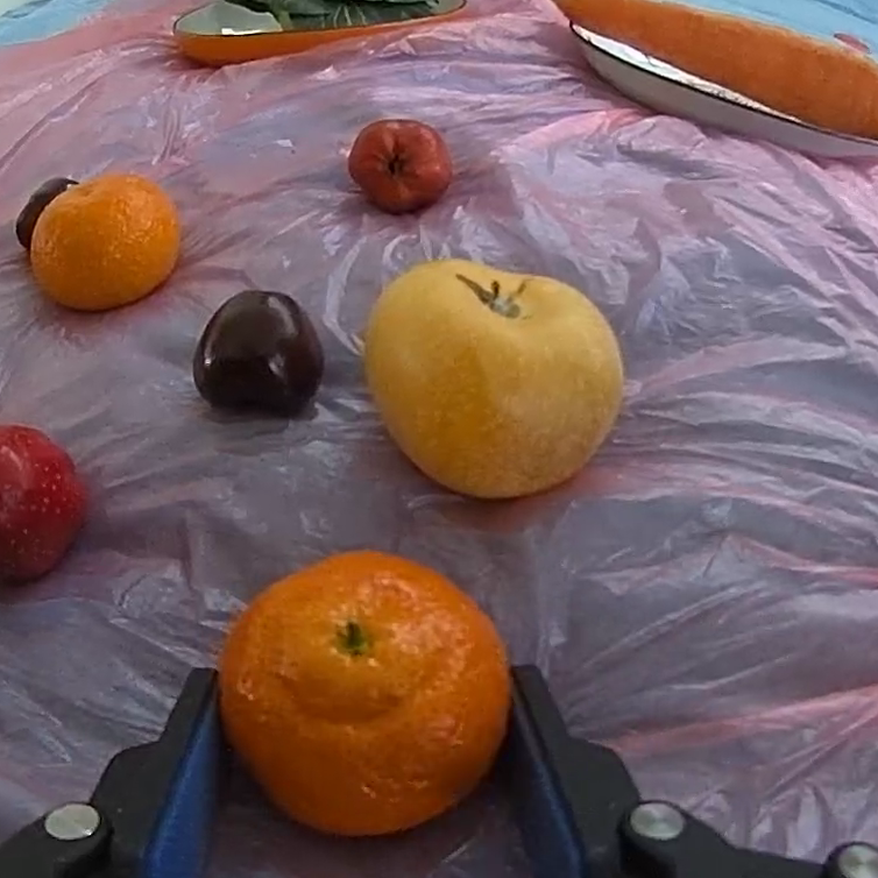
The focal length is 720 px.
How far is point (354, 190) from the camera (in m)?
0.22
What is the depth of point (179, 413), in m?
0.16
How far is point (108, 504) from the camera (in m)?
0.15
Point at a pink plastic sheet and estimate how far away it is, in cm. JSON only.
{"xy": [755, 599], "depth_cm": 12.0}
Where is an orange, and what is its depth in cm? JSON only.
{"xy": [367, 687], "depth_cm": 9.3}
